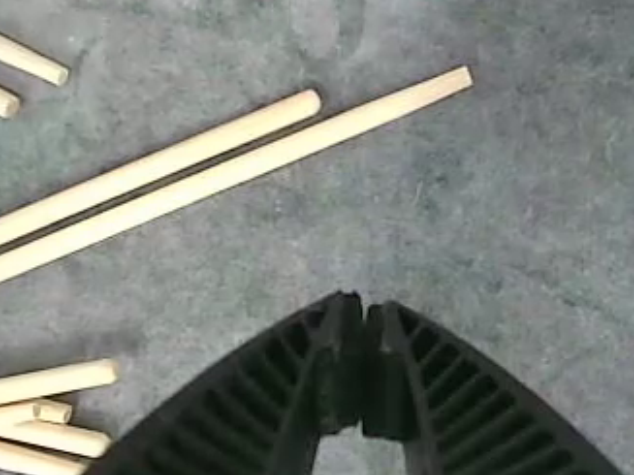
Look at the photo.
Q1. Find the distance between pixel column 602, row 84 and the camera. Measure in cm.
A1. 18.9

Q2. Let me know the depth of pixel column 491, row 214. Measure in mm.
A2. 195

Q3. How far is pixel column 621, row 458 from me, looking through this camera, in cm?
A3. 19.5

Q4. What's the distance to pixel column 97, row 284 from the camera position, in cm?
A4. 21.2

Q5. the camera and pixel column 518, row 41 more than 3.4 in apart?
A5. yes

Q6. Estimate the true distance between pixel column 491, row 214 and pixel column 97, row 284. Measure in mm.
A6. 92

